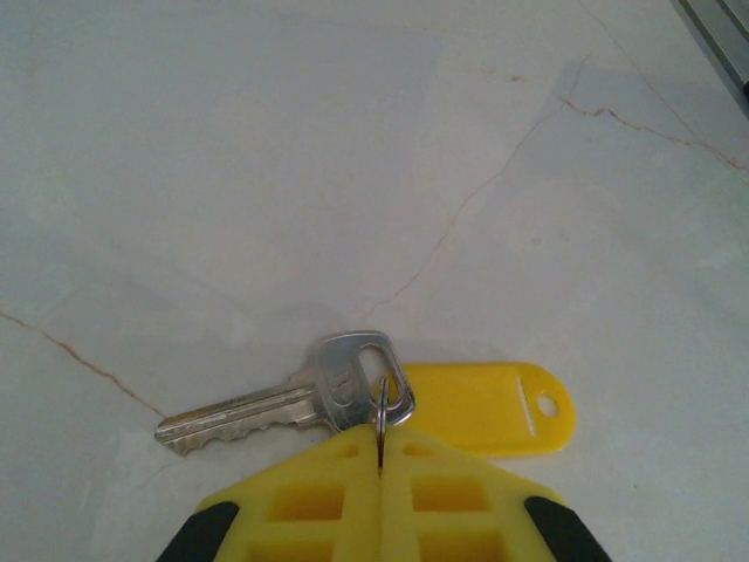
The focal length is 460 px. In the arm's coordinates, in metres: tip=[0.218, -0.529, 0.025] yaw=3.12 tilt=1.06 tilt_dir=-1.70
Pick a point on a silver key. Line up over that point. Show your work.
Silver key: at (275, 408)
Spot straight below the gripper: (377, 458)
Gap right in the image ≈ -0.022 m
Gap up in the image ≈ 0.009 m
Image right, in the arm's axes = (cos(yaw), sin(yaw)) = (cos(3.12), sin(3.12)) = (-1.000, 0.022)
Image up, in the arm's axes = (-sin(yaw), cos(yaw)) = (-0.022, -1.000)
Move = gap right · image right + gap up · image up = -0.022 · (-1.000, 0.022) + 0.009 · (-0.022, -1.000) = (0.022, -0.009) m
Target = tip + move = (0.218, -0.529) + (0.022, -0.009) = (0.240, -0.538) m
Length of the move = √(0.022² + (-0.009)²) = 0.024 m
Lined up already (within 0.02 m)? 0.024 ≥ 0.02, so no
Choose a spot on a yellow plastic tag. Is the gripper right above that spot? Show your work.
Yellow plastic tag: at (492, 405)
Spot straight below the gripper: (377, 458)
Gap right in the image ≈ 0.028 m
Gap up in the image ≈ 0.012 m
Image right, in the arm's axes = (cos(yaw), sin(yaw)) = (cos(3.12), sin(3.12)) = (-1.000, 0.022)
Image up, in the arm's axes = (-sin(yaw), cos(yaw)) = (-0.022, -1.000)
Move = gap right · image right + gap up · image up = 0.028 · (-1.000, 0.022) + 0.012 · (-0.022, -1.000) = (-0.028, -0.011) m
Target = tip + move = (0.218, -0.529) + (-0.028, -0.011) = (0.190, -0.540) m
Length of the move = √((-0.028)² + (-0.011)²) = 0.030 m
Lined up (within 0.02 m)? 0.030 ≥ 0.02, so no
